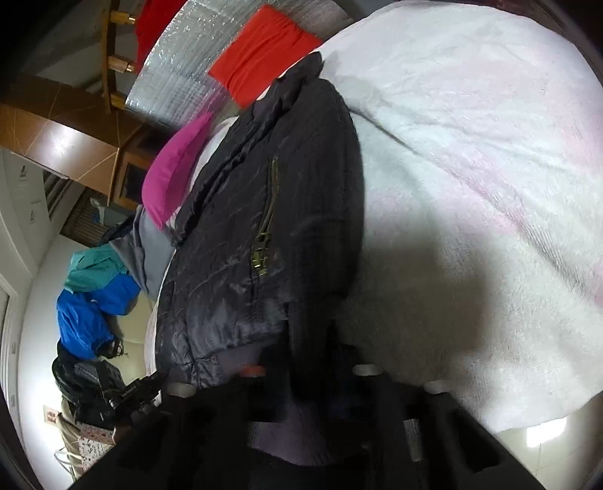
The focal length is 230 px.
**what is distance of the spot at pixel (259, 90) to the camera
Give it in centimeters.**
61.6 centimeters

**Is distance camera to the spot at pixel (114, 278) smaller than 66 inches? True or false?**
True

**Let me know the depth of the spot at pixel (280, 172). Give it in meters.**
0.189 meters

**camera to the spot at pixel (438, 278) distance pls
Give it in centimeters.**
9.3 centimeters

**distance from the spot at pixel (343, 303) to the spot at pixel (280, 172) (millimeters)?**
127 millimeters

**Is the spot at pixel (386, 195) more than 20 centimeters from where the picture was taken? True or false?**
False

